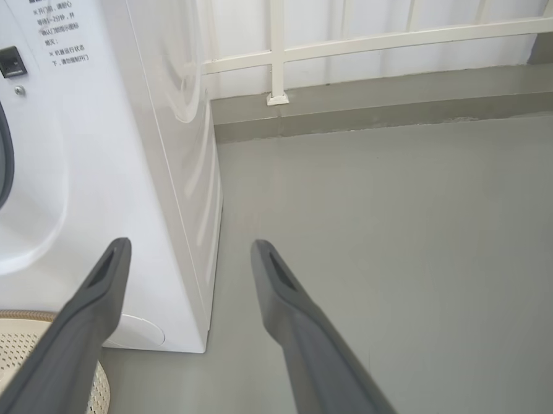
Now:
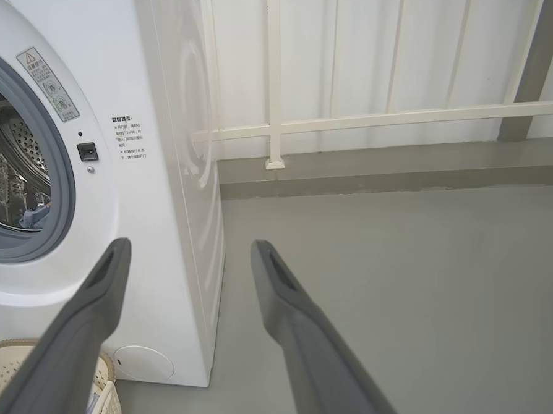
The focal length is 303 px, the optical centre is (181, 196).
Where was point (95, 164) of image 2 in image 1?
[24, 81]
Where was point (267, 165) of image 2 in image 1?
[269, 100]
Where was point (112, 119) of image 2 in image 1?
out of view
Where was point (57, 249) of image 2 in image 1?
[5, 206]
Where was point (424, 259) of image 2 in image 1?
[449, 199]
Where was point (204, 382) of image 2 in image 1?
[199, 348]
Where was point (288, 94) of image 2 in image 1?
[292, 12]
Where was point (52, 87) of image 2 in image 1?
out of view
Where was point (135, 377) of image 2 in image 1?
[122, 345]
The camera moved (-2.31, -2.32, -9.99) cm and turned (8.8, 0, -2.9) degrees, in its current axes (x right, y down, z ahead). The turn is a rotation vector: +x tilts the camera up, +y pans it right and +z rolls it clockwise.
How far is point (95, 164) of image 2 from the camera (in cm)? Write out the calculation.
In image 1: (24, 81)
Lens distortion: small
Corrected for the turn = (24, 81) rotated by (-8.8, 0, 2.9) degrees = (36, 124)
Disparity in x = 36 - 95 = -59 px
Pixels from centre = 36 - 181 = -145 px
Depth = (focal length * move right - pixels from centre * move ahead) / disparity = (303 * (-2.31) - (-145) * (-9.99)) / (-59) = (-699.93 - 1448.55) / (-59) = -2148.48 / (-59) = 36.4 cm
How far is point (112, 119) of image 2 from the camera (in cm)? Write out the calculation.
In image 1: out of view, so can't triangulate
Depth: about 30.7 cm
